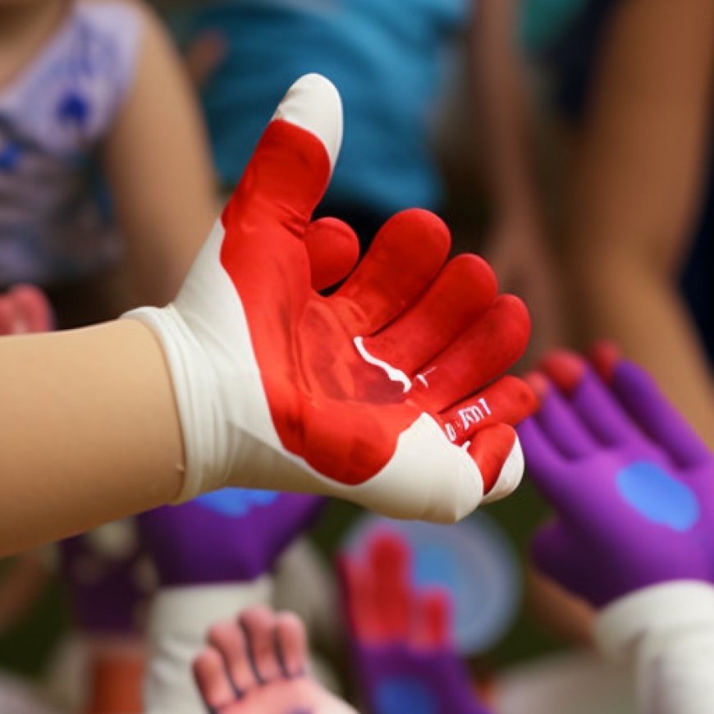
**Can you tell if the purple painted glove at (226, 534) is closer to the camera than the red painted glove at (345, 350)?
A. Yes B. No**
B

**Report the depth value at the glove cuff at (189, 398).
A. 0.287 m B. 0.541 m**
B

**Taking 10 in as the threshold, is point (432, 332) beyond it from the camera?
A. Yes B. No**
A

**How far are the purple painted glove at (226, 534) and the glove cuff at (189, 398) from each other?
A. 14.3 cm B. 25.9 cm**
A

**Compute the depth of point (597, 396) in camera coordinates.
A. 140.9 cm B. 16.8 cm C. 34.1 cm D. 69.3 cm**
D

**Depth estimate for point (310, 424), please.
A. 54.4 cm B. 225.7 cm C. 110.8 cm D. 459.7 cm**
A

